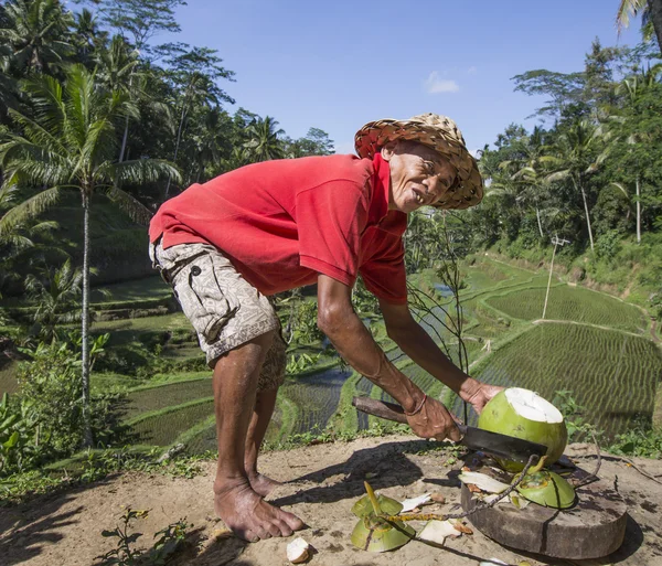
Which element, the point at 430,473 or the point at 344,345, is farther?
the point at 430,473

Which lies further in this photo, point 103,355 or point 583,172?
point 583,172

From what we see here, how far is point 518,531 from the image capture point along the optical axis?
1.57m

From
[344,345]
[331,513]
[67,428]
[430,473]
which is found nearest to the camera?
[344,345]

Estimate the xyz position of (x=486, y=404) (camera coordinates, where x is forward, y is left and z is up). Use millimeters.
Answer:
(1992, -579, -453)

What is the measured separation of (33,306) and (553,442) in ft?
50.9

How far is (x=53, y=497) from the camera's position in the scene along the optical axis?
264 centimetres

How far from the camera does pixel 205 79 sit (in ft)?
86.9

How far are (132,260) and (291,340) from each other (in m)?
8.40

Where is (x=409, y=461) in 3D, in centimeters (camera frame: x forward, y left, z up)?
(252, -37, -84)

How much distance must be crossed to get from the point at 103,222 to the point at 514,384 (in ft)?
53.6

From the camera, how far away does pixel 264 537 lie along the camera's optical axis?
167 cm

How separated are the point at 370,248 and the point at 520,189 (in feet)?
91.2

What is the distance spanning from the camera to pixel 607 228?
66.1 ft

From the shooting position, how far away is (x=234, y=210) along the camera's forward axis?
178 centimetres

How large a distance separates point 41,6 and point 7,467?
19.9 meters

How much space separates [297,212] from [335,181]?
15 centimetres

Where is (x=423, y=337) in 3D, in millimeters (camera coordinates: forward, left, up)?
(2143, -370, -217)

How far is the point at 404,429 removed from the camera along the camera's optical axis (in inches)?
138

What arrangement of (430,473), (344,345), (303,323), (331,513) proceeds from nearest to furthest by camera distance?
(344,345)
(331,513)
(430,473)
(303,323)

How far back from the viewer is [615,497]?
5.85 ft

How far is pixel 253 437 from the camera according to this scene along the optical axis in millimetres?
2184

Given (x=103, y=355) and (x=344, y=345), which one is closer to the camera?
(x=344, y=345)
